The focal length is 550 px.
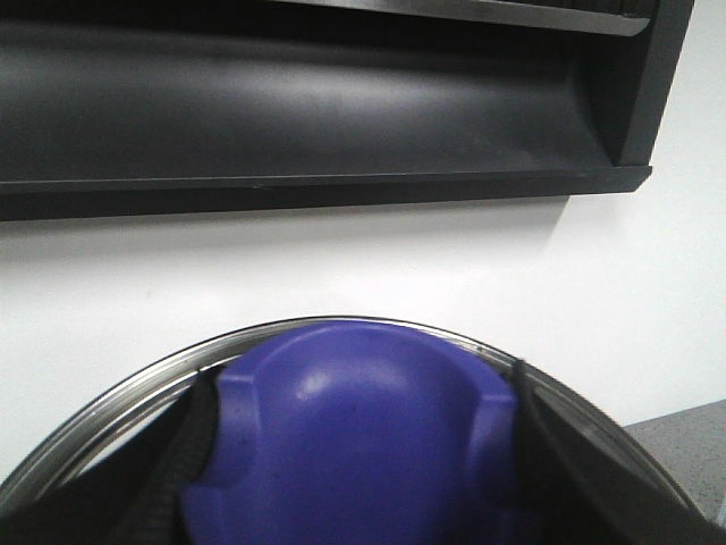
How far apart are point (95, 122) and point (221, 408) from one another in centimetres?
28.3

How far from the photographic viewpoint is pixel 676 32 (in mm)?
411

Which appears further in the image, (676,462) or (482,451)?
(676,462)

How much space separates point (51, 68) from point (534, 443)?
0.334 meters

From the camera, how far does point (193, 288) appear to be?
413 millimetres

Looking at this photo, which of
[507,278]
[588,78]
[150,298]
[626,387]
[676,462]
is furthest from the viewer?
[626,387]

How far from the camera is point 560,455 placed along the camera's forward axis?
0.075 meters

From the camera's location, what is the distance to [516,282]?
0.532 m

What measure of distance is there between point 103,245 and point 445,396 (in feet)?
1.112

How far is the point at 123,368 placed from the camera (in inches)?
16.15

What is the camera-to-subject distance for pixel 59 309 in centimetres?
38.0

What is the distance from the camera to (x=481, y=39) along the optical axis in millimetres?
423

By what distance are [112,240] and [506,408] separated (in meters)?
0.348

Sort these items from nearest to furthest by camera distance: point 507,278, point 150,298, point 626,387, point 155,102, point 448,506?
point 448,506, point 155,102, point 150,298, point 507,278, point 626,387

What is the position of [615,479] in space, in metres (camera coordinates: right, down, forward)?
(0.032, 0.029, 0.070)

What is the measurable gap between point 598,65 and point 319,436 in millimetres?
435

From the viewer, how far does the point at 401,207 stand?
18.18 inches

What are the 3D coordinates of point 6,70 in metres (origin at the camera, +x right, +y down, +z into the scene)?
(-0.196, -0.097, 0.307)

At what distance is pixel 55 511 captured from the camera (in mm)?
61

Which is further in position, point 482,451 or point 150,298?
point 150,298

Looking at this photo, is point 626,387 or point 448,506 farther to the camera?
point 626,387

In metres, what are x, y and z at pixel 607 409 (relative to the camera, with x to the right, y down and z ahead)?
(0.279, 0.185, 0.642)

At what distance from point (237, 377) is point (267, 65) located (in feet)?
1.011
